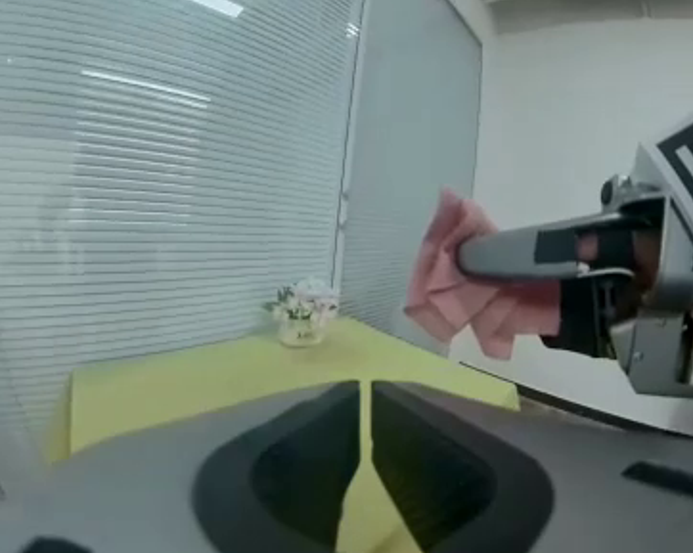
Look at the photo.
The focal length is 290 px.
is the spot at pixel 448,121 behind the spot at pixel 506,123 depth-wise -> no
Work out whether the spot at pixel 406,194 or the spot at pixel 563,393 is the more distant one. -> The spot at pixel 563,393 is further.
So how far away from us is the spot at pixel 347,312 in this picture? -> Maybe 105 cm.
